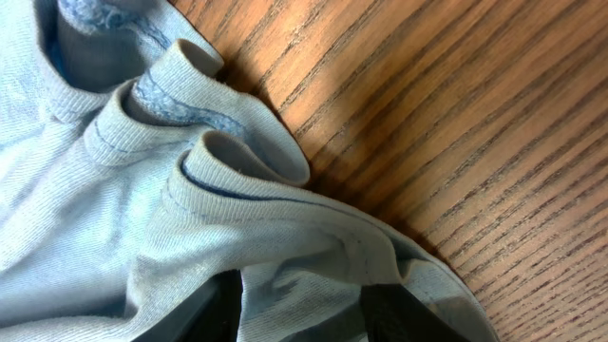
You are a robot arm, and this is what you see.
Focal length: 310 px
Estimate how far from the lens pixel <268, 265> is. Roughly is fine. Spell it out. nine centimetres
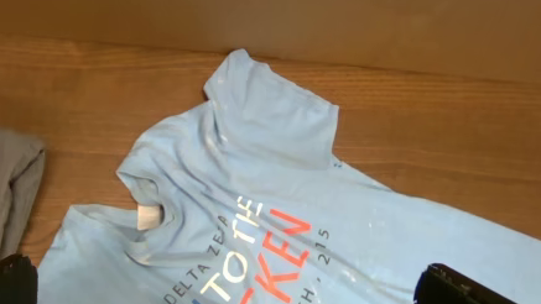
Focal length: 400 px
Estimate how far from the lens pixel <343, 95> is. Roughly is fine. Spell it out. sixty-two centimetres
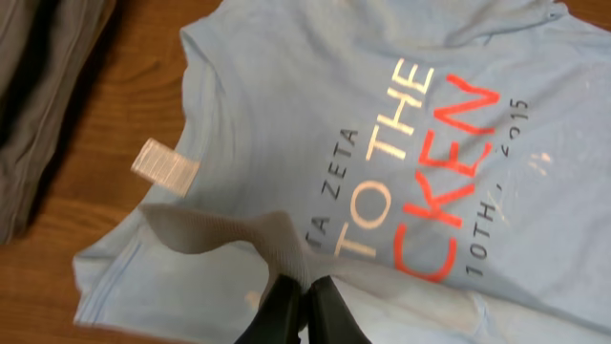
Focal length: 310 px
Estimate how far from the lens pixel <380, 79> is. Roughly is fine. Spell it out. twenty-six centimetres
